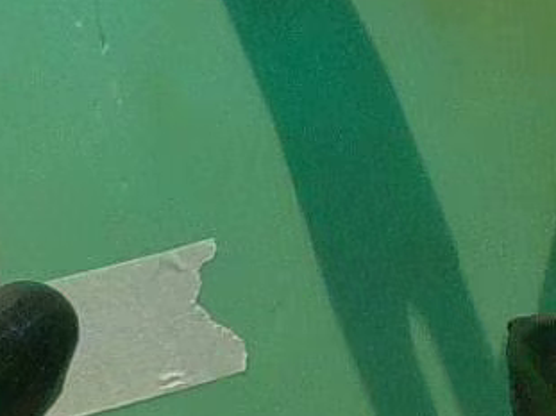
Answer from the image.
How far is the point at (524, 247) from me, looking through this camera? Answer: about 10.3 in
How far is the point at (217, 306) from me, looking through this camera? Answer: about 9.2 in
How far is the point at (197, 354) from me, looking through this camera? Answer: about 9.2 in
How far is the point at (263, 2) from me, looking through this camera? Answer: about 8.9 in
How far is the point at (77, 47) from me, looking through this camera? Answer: about 8.5 in
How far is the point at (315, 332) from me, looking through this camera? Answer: about 9.6 in
